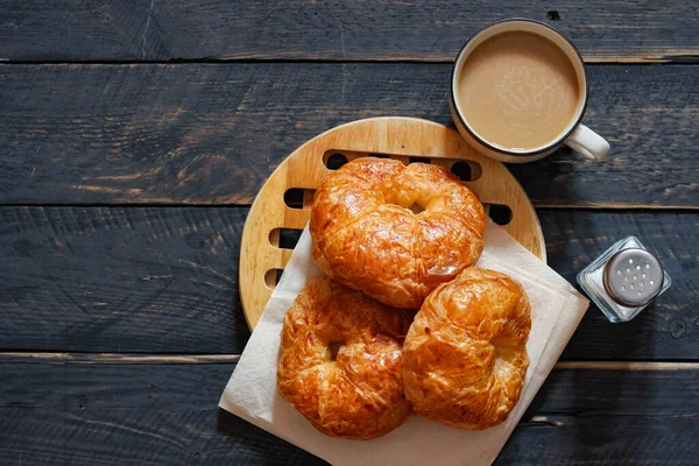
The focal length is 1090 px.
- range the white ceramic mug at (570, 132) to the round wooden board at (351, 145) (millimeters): 140
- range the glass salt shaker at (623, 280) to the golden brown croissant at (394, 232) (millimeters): 155
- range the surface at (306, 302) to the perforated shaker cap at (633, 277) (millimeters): 208
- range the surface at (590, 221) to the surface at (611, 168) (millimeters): 38
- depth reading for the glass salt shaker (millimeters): 694
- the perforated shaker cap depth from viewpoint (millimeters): 695
